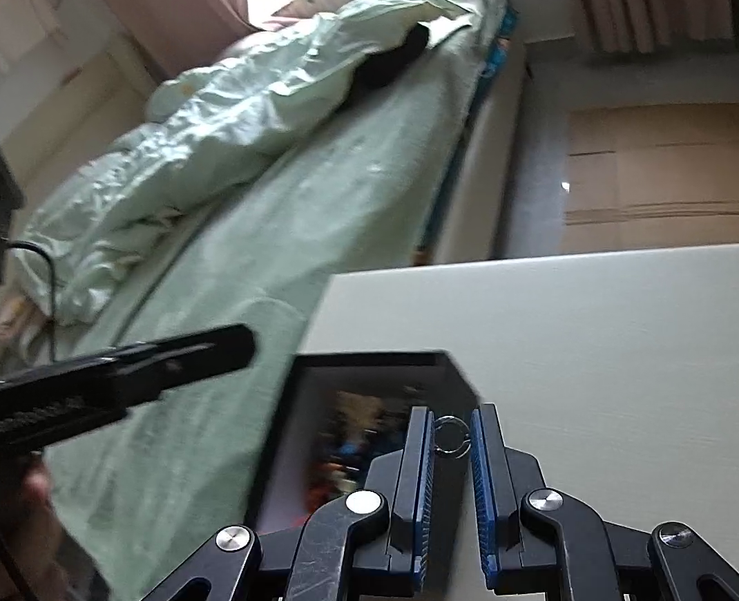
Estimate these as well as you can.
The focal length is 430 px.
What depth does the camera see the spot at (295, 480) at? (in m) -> It's about 0.237m away.
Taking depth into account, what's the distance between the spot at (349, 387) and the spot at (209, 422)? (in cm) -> My estimate is 17.4cm.
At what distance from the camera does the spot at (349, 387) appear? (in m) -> Estimated at 0.255m.
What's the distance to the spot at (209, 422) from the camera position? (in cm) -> 35.2cm.
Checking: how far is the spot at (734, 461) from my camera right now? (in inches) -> It's about 5.4in away.
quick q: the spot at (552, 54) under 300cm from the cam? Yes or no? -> Yes
